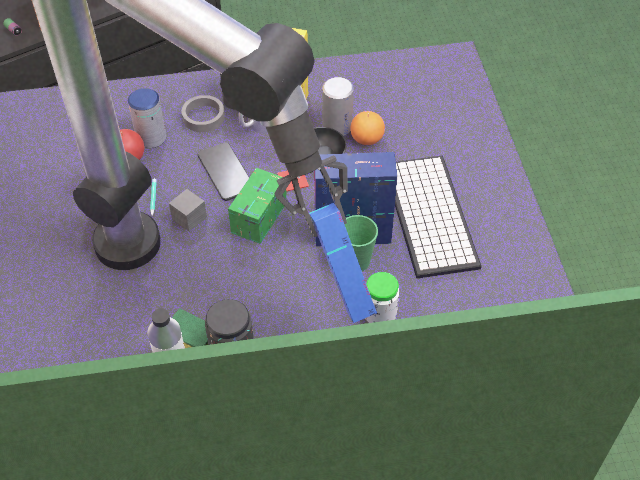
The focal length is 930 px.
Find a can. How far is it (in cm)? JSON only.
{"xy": [147, 117], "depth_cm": 194.9}
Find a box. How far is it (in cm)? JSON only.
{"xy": [343, 262], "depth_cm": 149.3}
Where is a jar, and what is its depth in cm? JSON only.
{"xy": [383, 296], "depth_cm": 166.3}
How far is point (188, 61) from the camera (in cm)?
283.1
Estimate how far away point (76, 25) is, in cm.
139.4
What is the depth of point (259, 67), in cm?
131.1
